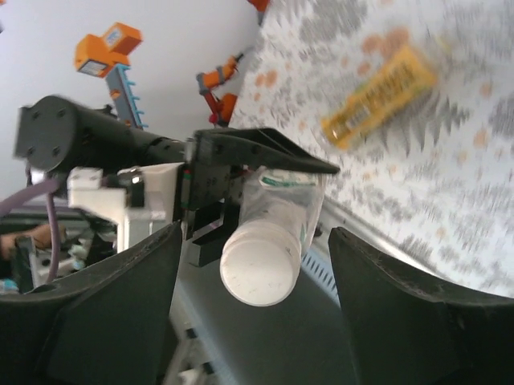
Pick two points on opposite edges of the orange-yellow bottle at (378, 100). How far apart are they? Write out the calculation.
Physical span: about 5.9 cm
Edges: (363, 83), (392, 116)
Apparent span = sqrt((392 - 363)^2 + (116 - 83)^2) = 44 px
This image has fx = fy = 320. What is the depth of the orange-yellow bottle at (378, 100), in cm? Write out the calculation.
Depth = focal length * physical span / apparent span = 320 * 5.9 / 44 = 42.9 cm
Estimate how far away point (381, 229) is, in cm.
45.3
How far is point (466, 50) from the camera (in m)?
0.386
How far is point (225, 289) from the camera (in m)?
0.747
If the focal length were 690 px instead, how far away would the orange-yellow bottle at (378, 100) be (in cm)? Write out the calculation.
Depth = focal length * physical span / apparent span = 690 * 5.9 / 44 = 92.5 cm
